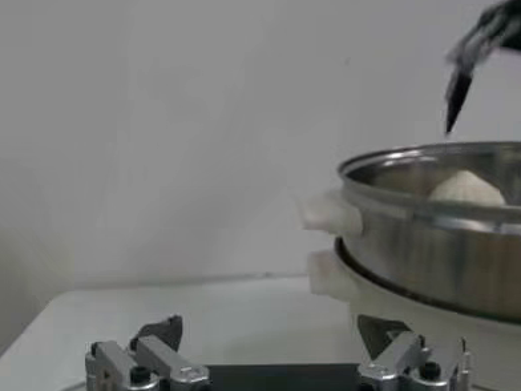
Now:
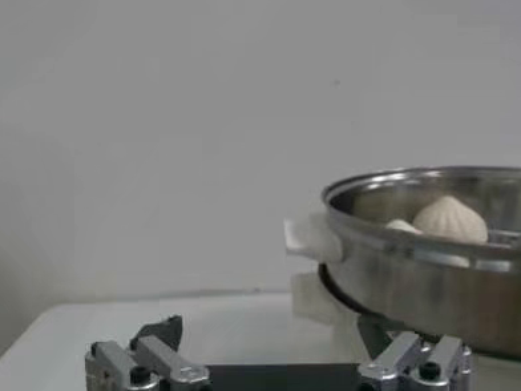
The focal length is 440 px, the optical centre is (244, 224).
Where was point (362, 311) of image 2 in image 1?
[383, 286]
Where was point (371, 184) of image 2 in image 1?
[387, 160]
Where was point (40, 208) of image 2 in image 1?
[48, 194]
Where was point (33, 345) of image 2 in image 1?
[44, 331]
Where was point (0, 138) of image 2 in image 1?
[6, 125]
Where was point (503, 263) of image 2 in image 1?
out of view
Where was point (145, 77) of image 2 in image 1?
[151, 60]
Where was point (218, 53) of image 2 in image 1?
[225, 34]
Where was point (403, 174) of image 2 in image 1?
[419, 151]
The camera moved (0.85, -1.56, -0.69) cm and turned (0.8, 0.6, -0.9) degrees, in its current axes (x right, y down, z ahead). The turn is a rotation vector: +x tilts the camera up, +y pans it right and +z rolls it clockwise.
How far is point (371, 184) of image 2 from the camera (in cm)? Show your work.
In image 1: (387, 160)
Lens distortion: small
Corrected for the turn = (387, 160) rotated by (-0.8, -0.6, 0.9) degrees = (383, 169)
Shift in y = 169 − 184 = -15 px
Pixels from centre = 169 − 224 = -55 px
Depth = (focal length × move down − pixels from centre × move ahead) ÷ shift = (440 × (-1.56) − (-55) × (-0.69)) ÷ (-15) = (-686.4 − 37.95) ÷ (-15) = -724.35 ÷ (-15) = 48.3 cm
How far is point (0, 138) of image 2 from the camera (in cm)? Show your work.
In image 1: (6, 125)
Lens distortion: small
Corrected for the turn = (6, 125) rotated by (-0.8, -0.6, 0.9) degrees = (2, 127)
Shift in y = 127 − 138 = -11 px
Pixels from centre = 127 − 224 = -97 px
Depth = (focal length × move down − pixels from centre × move ahead) ÷ shift = (440 × (-1.56) − (-97) × (-0.69)) ÷ (-11) = (-686.4 − 66.93) ÷ (-11) = -753.33 ÷ (-11) = 68.5 cm
